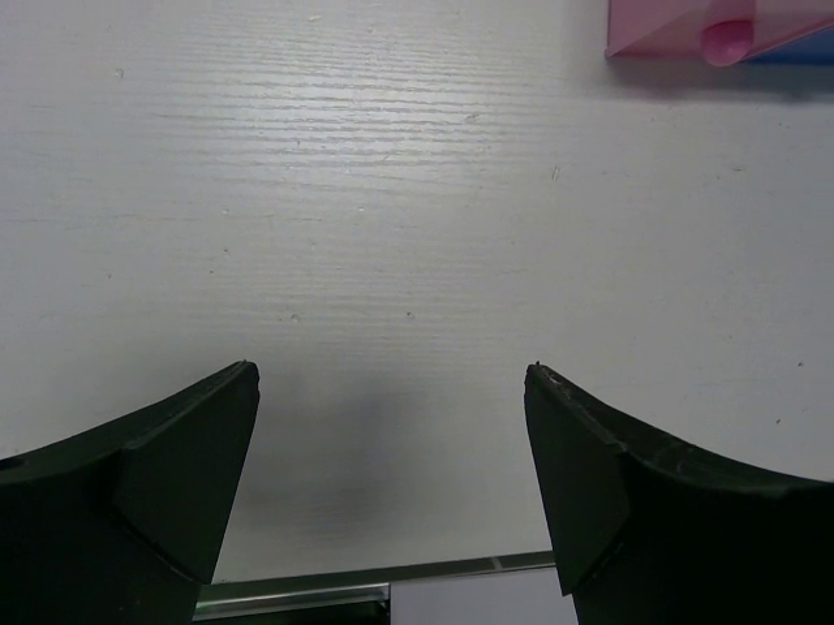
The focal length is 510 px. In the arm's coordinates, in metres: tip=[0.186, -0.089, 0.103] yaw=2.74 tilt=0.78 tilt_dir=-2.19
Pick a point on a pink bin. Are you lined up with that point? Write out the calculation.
Pink bin: at (722, 33)
Where the gripper would land, going straight down: (354, 327)
Gap right in the image: about 0.149 m
Gap up in the image: about 0.126 m
Image right, in the arm's axes = (cos(yaw), sin(yaw)) = (cos(2.74), sin(2.74)) = (-0.920, 0.391)
Image up, in the arm's axes = (-sin(yaw), cos(yaw)) = (-0.391, -0.920)
Move = gap right * image right + gap up * image up = 0.149 * (-0.920, 0.391) + 0.126 * (-0.391, -0.920) = (-0.186, -0.058) m
Target = tip + move = (0.186, -0.089) + (-0.186, -0.058) = (0.000, -0.147) m
Distance to move = sqrt((-0.186)^2 + (-0.058)^2) = 0.195 m
Lined up (within 0.02 m)? 0.195 >= 0.02, so no
